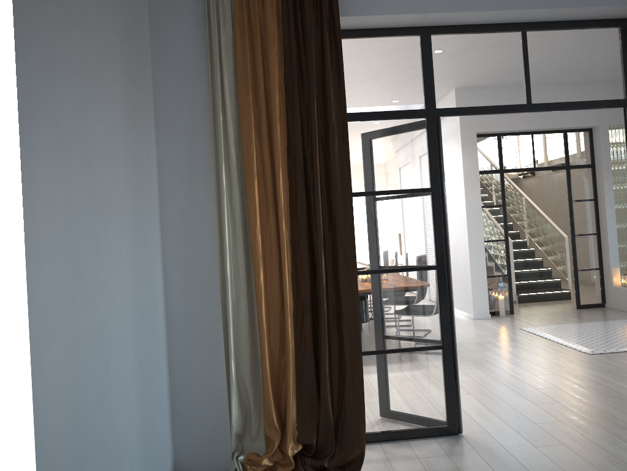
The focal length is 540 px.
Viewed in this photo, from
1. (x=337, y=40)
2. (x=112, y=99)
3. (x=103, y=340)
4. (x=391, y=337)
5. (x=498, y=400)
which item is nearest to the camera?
(x=103, y=340)

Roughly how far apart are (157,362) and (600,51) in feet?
11.4

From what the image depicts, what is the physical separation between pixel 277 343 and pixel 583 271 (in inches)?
258

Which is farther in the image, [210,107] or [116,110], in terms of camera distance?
[210,107]

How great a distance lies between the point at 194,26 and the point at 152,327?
1804 mm

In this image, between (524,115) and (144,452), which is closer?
(144,452)

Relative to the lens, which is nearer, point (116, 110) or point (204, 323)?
point (116, 110)

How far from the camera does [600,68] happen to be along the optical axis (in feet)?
12.1

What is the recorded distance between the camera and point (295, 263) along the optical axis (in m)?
3.22

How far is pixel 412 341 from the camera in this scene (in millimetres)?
3559

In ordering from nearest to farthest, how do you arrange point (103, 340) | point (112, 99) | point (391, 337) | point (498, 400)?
point (103, 340), point (112, 99), point (391, 337), point (498, 400)

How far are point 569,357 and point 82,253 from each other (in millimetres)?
4942

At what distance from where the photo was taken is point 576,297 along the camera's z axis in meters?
8.13

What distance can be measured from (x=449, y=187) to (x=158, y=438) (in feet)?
21.8

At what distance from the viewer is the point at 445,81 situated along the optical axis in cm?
363

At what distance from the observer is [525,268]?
390 inches

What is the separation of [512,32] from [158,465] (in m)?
3.43

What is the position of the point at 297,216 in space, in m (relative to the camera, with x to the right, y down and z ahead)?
(-0.10, -0.03, 3.22)

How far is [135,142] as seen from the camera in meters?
2.77

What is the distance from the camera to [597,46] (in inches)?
146

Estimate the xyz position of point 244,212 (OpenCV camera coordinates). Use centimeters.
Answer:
(-41, -5, 325)

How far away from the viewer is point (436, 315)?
11.7ft

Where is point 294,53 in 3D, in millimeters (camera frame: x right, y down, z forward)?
(-112, -1003, 3243)
